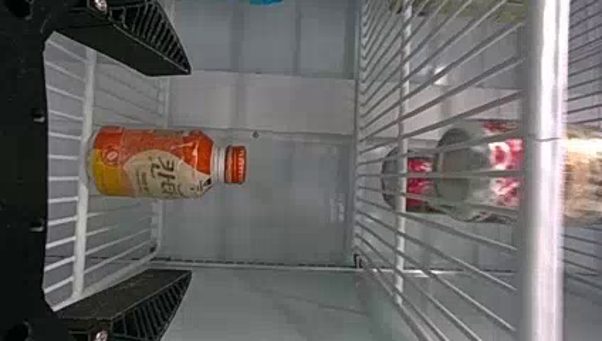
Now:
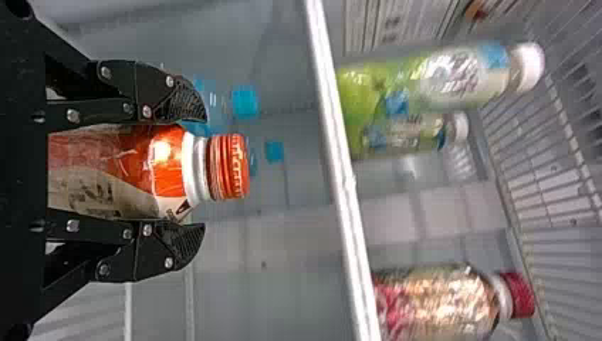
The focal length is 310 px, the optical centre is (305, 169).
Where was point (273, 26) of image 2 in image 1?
out of view
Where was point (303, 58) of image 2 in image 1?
out of view
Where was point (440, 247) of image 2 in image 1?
hidden
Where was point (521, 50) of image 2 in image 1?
out of view
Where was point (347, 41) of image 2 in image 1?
out of view
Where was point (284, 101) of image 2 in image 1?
out of view
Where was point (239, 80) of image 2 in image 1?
out of view
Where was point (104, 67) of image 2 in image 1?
moved
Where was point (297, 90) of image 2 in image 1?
out of view
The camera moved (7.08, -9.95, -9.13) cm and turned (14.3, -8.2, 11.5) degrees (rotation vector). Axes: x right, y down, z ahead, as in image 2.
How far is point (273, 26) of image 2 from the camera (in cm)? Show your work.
In image 1: out of view, so can't triangulate
Estimated depth: about 38.2 cm
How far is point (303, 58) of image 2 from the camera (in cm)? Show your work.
In image 1: out of view, so can't triangulate
Estimated depth: about 45.3 cm
